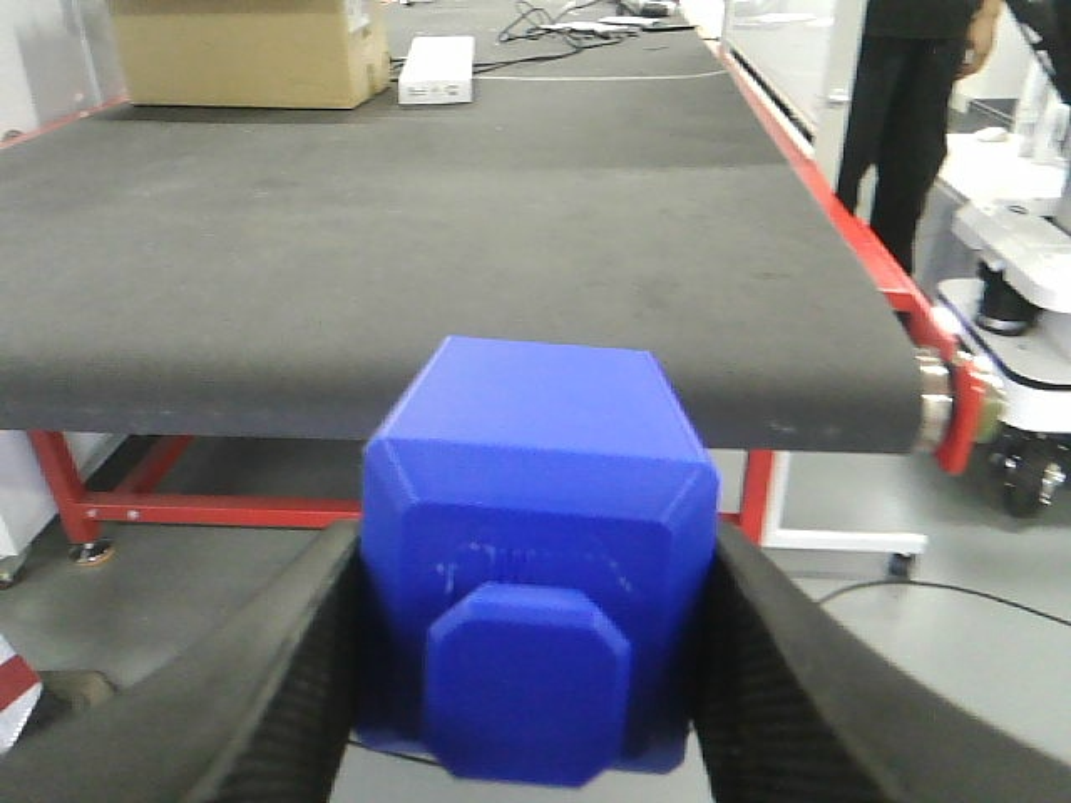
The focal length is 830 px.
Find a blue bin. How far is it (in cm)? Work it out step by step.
Position in the image: (541, 477)
Endpoints: (360, 550), (705, 575)
Size in pixels = sqrt((705 - 360)^2 + (575 - 550)^2) = 346 px
Physical size ≈ 4.2 cm
Depth = focal length * physical size / size in pixels = 830 * 4.2 / 346 = 10.1 cm
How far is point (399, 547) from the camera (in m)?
0.10
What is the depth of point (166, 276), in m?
0.87
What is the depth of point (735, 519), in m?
1.50
